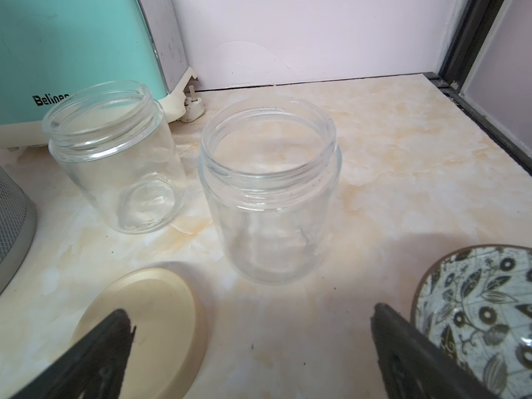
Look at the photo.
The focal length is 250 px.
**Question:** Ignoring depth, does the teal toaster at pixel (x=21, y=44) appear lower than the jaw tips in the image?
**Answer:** no

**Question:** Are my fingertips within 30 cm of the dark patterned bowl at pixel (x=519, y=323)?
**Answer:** yes

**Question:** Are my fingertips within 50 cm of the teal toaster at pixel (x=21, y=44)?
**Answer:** yes

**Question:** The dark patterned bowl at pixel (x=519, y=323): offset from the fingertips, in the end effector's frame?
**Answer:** right: 14.8 cm, down: 4.0 cm, forward: 2.8 cm

